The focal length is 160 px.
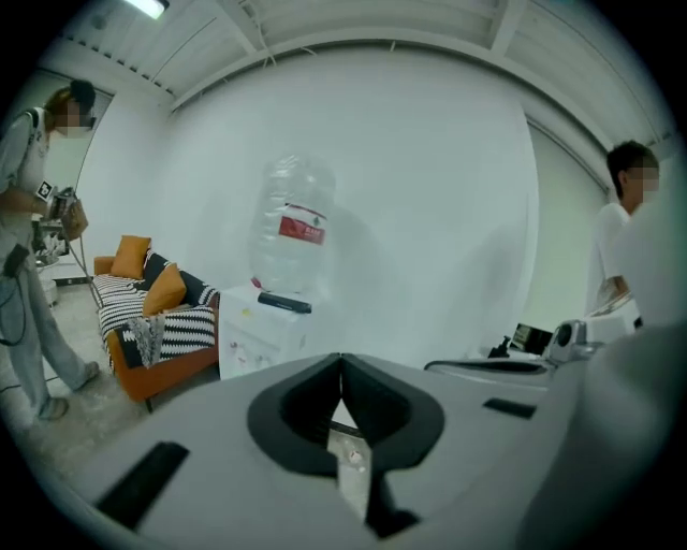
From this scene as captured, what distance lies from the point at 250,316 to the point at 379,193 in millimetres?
692

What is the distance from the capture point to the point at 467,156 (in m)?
0.552

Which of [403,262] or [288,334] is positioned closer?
[288,334]

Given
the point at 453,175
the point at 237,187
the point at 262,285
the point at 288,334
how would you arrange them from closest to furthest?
the point at 288,334 → the point at 262,285 → the point at 453,175 → the point at 237,187

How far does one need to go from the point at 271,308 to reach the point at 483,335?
2.970ft

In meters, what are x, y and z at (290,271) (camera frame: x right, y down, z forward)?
(-0.170, -0.016, 0.514)

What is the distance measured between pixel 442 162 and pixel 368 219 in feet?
1.491

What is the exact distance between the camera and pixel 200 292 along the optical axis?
86.5cm

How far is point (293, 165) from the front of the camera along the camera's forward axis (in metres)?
0.435

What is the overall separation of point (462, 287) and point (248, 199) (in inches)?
47.29

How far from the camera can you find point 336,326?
2.404 ft

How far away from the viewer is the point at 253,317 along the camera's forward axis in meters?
0.448

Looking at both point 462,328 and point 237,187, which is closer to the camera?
point 462,328

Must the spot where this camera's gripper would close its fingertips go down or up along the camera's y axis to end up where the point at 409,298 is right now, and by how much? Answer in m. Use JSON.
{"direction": "down", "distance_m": 0.041}

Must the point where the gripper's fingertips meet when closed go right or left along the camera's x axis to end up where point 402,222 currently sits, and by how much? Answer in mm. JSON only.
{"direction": "right", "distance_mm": 247}

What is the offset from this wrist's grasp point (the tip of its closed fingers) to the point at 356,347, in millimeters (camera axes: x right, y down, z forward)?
(61, 283, 611)

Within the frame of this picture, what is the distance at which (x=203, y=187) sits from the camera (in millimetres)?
915

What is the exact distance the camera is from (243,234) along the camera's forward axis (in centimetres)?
83.6

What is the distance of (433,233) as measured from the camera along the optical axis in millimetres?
623

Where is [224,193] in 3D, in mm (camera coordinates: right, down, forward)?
(-777, -545, 865)

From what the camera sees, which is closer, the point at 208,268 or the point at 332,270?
the point at 332,270

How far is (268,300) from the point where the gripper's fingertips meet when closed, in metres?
0.423

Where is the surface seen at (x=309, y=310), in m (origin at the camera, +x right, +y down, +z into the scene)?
(-0.102, 0.110, 0.495)

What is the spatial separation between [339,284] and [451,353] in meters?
0.622

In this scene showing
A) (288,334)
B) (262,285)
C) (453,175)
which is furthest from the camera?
(453,175)

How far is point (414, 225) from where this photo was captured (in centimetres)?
63.7

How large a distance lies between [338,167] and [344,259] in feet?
1.485
